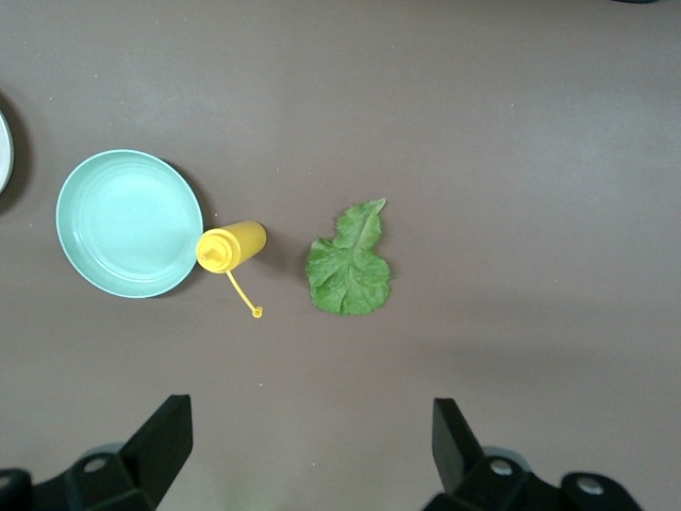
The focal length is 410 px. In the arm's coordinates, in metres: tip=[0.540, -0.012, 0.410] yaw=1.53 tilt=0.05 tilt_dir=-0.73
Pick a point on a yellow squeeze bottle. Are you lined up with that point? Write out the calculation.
Yellow squeeze bottle: pixel (223, 247)
Where the gripper would land: (341, 256)
Error right in the image ≈ -0.114 m
Error up in the image ≈ 0.031 m
Image right, in the arm's axes = (cos(yaw), sin(yaw)) = (cos(1.53), sin(1.53)) = (0.041, 0.999)
Image up, in the arm's axes = (-sin(yaw), cos(yaw)) = (-0.999, 0.041)
Move = error right × image right + error up × image up = -0.114 × (0.041, 0.999) + 0.031 × (-0.999, 0.041) = (-0.036, -0.113) m
Target = tip + move = (0.540, -0.012) + (-0.036, -0.113) = (0.504, -0.125) m
Distance to move = √((-0.036)² + (-0.113)²) = 0.119 m
Lined up (within 0.02 m)? 0.119 ≥ 0.02, so no
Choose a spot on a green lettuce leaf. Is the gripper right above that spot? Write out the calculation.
Green lettuce leaf: pixel (348, 277)
Where the gripper would land: (341, 256)
Error right in the image ≈ 0.009 m
Error up in the image ≈ -0.030 m
Image right, in the arm's axes = (cos(yaw), sin(yaw)) = (cos(1.53), sin(1.53)) = (0.041, 0.999)
Image up, in the arm's axes = (-sin(yaw), cos(yaw)) = (-0.999, 0.041)
Move = error right × image right + error up × image up = 0.009 × (0.041, 0.999) + (-0.030) × (-0.999, 0.041) = (0.030, 0.008) m
Target = tip + move = (0.540, -0.012) + (0.030, 0.008) = (0.570, -0.004) m
Distance to move = √(0.030² + 0.008²) = 0.031 m
Lined up (within 0.02 m)? 0.031 ≥ 0.02, so no
